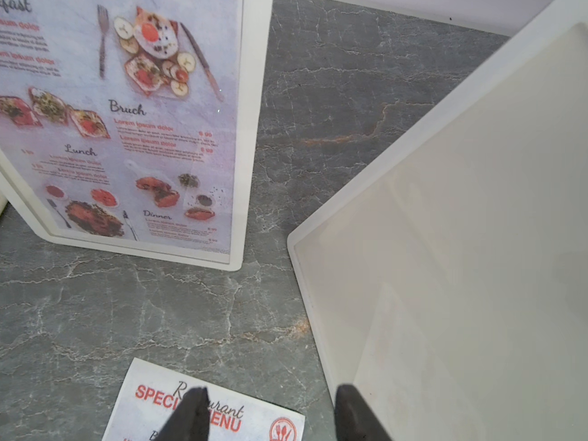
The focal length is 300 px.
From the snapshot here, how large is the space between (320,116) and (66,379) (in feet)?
1.04

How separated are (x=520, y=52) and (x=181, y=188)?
16.6cm

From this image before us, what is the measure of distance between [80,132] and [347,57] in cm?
30.3

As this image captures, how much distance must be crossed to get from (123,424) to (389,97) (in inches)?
15.12

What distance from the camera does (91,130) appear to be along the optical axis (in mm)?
151

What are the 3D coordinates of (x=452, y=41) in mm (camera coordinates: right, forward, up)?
(192, 406, 206)

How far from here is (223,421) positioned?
221mm

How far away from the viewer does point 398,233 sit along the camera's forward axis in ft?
0.56

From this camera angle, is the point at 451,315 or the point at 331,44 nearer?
the point at 451,315

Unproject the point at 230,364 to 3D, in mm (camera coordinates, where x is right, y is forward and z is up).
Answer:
(-52, 236, -108)

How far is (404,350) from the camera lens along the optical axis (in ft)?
0.58

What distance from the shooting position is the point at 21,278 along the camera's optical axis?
0.738 feet

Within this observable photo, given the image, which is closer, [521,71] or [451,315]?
[521,71]

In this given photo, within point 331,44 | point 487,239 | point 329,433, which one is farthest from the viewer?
point 331,44

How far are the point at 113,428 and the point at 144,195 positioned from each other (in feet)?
0.53

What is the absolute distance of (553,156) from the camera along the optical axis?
113 mm

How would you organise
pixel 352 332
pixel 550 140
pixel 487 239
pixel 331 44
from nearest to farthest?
1. pixel 550 140
2. pixel 487 239
3. pixel 352 332
4. pixel 331 44

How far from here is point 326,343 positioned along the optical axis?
24.3 centimetres

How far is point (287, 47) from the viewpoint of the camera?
0.35m

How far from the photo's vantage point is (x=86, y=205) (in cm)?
19.9

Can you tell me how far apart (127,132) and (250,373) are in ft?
0.61

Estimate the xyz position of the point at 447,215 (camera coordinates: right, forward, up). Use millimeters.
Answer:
(69, 147, 1)
